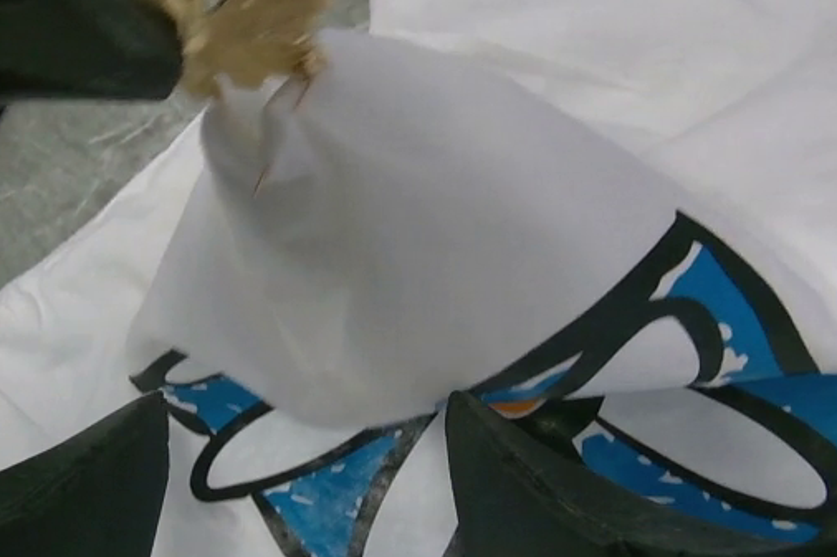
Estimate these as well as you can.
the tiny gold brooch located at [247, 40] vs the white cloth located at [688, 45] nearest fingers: the tiny gold brooch
